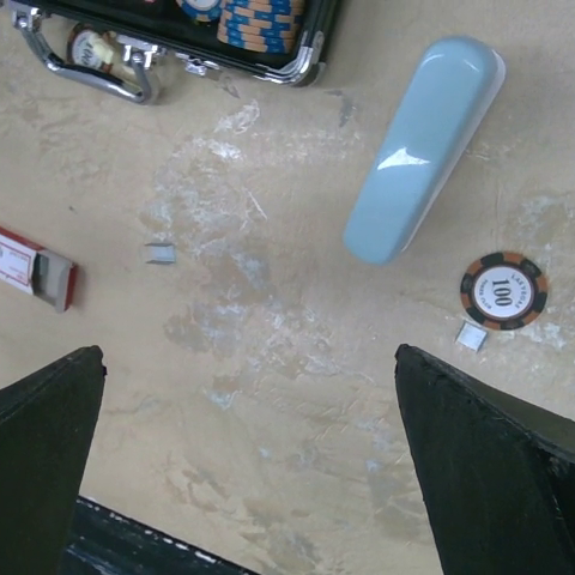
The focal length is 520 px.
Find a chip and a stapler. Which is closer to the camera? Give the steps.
Chip: at (503, 289), depth ≈ 25.8 cm
Stapler: at (422, 150), depth ≈ 21.7 cm
Depths: 21.7 < 25.8
Closer to the camera: stapler
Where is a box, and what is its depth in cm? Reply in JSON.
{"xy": [28, 266], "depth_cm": 41.2}
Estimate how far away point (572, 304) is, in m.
0.248
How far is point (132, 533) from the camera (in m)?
0.451
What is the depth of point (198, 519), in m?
0.411
